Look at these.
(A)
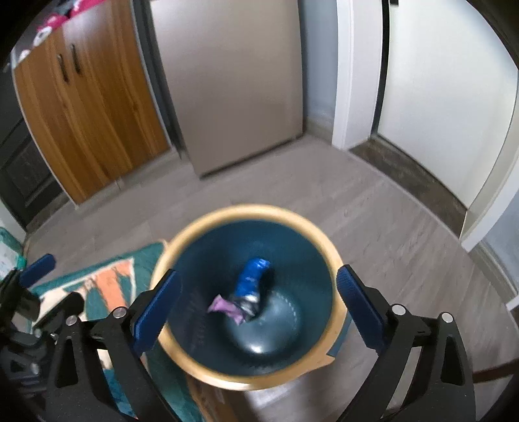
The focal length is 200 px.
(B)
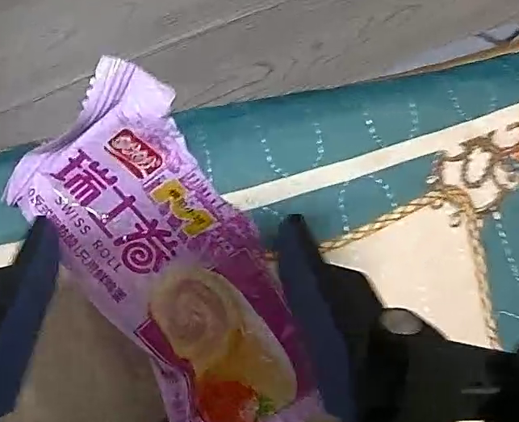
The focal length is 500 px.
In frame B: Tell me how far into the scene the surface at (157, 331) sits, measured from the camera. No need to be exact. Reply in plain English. Roughly 131 mm.
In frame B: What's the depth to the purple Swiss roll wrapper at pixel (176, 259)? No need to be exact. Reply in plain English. Approximately 133 mm.
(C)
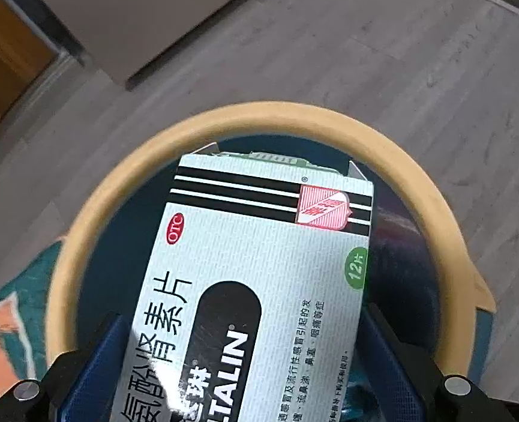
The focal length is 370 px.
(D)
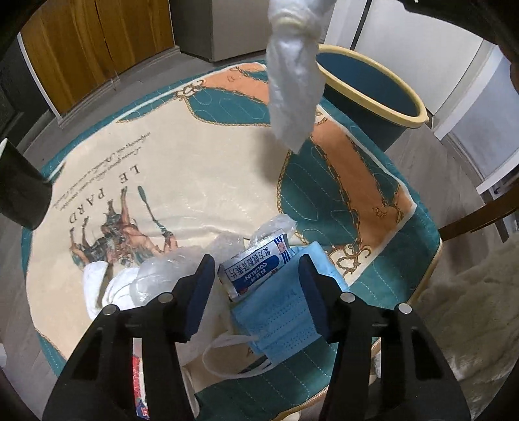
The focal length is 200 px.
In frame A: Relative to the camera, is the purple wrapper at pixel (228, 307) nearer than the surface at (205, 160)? Yes
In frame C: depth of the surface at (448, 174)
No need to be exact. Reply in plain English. It's 453 mm away.
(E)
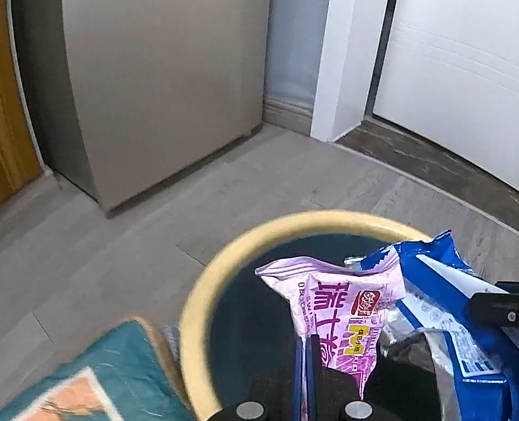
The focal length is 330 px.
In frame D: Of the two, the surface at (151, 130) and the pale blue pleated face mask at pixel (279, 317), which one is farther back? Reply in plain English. The surface at (151, 130) sits farther back.
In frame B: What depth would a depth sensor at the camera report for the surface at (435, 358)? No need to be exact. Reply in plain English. Maybe 78 mm.
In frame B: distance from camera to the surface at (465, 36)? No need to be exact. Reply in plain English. It's roughly 484 mm from the lens.
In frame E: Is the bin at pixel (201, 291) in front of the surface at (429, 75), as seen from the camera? Yes
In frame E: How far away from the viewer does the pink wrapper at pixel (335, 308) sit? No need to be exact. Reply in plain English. Approximately 124 mm.
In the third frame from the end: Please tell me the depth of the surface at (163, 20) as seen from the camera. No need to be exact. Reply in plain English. Roughly 648 mm from the viewpoint.
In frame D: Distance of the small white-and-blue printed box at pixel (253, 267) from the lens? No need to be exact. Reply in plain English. The small white-and-blue printed box at pixel (253, 267) sits about 121 mm away.
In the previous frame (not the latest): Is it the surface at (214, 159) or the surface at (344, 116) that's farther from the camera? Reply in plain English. The more distant is the surface at (344, 116).
